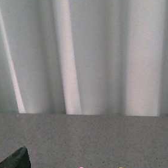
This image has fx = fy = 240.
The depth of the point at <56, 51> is 61.8 centimeters.
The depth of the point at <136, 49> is 56.3 centimeters.
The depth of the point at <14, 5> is 55.1 centimeters.
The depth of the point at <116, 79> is 63.6 centimeters.
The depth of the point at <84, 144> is 53.9 centimeters.
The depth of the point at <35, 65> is 62.8 centimeters.
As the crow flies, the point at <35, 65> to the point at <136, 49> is 25.5 centimeters.
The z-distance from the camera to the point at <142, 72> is 58.3 centimeters.
